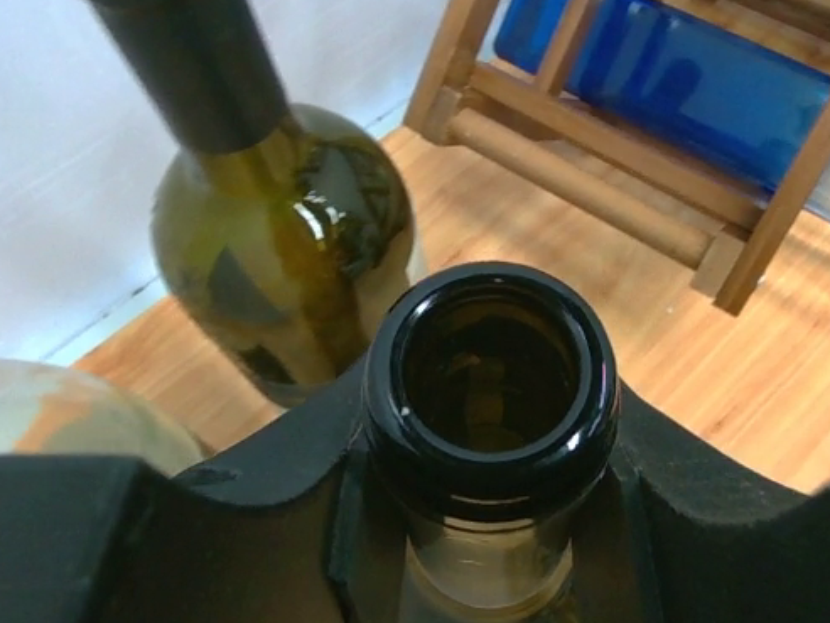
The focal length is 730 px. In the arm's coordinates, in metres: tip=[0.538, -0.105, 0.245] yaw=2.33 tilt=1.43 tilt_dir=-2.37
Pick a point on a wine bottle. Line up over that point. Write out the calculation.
Wine bottle: at (491, 373)
Going straight down, the gripper lands at: (527, 554)
Offset right in the picture: about 0.002 m
Offset up in the picture: about -0.018 m (measured in the arm's xy plane; from this camera angle, the point appears above the landing spot)
Picture right, in the arm's axes = (cos(yaw), sin(yaw)) = (cos(2.33), sin(2.33)) = (-0.688, 0.725)
Picture up, in the arm's axes = (-sin(yaw), cos(yaw)) = (-0.725, -0.688)
Move = offset right * picture right + offset up * picture up = 0.002 * (-0.688, 0.725) + (-0.018) * (-0.725, -0.688) = (0.012, 0.014) m
Target = tip + move = (0.538, -0.105) + (0.012, 0.014) = (0.550, -0.091) m
Length of the move = sqrt(0.012^2 + 0.014^2) = 0.018 m
Lined up already (within 0.02 m)? 0.018 < 0.02, so yes
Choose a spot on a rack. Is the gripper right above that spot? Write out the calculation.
Rack: at (486, 108)
Going straight down, the gripper lands at: (527, 554)
Offset right in the picture: about -0.010 m
Offset up in the picture: about 0.122 m
Picture right, in the arm's axes = (cos(yaw), sin(yaw)) = (cos(2.33), sin(2.33)) = (-0.688, 0.725)
Picture up, in the arm's axes = (-sin(yaw), cos(yaw)) = (-0.725, -0.688)
Move = offset right * picture right + offset up * picture up = -0.010 * (-0.688, 0.725) + 0.122 * (-0.725, -0.688) = (-0.082, -0.091) m
Target = tip + move = (0.538, -0.105) + (-0.082, -0.091) = (0.456, -0.196) m
Length of the move = sqrt((-0.082)^2 + (-0.091)^2) = 0.122 m
Lined up (within 0.02 m)? 0.122 >= 0.02, so no
